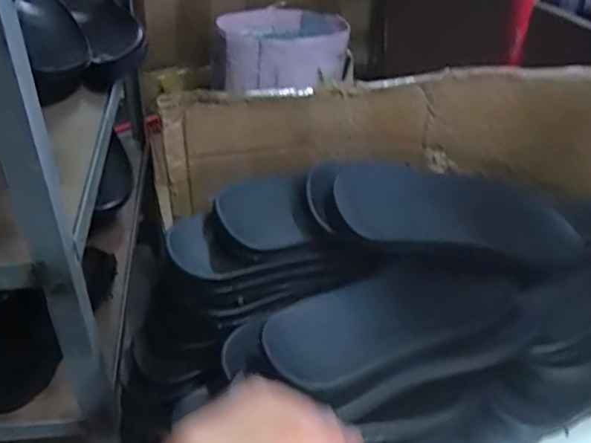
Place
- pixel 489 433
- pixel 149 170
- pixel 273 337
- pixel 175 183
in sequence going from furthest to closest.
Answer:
pixel 149 170 → pixel 175 183 → pixel 489 433 → pixel 273 337

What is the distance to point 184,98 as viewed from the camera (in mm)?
491

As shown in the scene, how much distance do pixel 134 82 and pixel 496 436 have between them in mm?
762

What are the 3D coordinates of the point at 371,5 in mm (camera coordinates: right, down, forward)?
(149, -426, 1140)

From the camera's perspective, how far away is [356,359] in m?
0.386

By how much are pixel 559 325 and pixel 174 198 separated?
35.1 cm

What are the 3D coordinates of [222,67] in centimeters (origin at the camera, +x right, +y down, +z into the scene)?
(-11.5, -24.2, 90.2)

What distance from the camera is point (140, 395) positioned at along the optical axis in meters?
0.465

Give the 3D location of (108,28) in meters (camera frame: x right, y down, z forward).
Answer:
(-0.306, -0.316, 0.936)

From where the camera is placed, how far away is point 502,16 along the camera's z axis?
2.718 ft

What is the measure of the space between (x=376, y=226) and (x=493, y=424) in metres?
0.190

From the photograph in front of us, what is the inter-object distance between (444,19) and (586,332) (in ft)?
1.594

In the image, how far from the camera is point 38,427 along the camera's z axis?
63.6 centimetres

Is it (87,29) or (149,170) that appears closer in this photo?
(87,29)

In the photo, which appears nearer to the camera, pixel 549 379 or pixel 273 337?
pixel 273 337

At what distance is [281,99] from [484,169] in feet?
0.782

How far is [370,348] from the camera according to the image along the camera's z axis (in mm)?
392

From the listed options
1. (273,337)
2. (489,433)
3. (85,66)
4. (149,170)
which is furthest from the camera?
(149,170)

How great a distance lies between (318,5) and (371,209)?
771mm

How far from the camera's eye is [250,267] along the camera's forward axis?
1.434 ft

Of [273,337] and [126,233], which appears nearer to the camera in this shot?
[273,337]

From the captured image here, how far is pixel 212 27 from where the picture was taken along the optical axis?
3.269ft

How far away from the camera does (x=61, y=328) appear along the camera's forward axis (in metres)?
0.525
